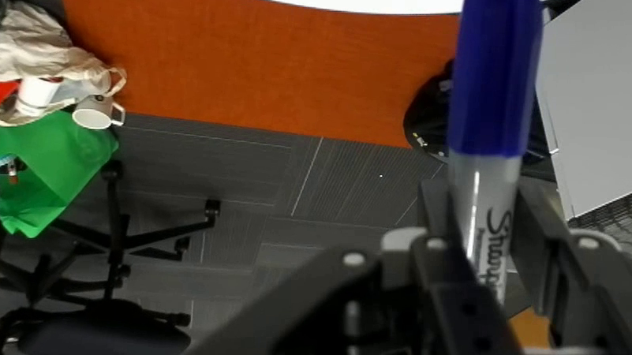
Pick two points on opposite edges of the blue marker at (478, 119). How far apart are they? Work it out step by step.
Real size ≈ 1.9 cm
Endpoints: (449, 116), (530, 126)
Size in pixels = √((530 - 449)² + (126 - 116)²) = 82 px
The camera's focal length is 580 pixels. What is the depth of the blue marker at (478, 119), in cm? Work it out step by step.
Depth = focal length · real size / size in pixels = 580 · 1.9 / 82 = 13.4 cm
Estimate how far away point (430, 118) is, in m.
1.667
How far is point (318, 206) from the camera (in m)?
2.422
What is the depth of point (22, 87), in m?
1.372
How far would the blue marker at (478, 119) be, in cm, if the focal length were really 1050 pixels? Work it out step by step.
Depth = focal length · real size / size in pixels = 1050 · 1.9 / 82 = 24.3 cm
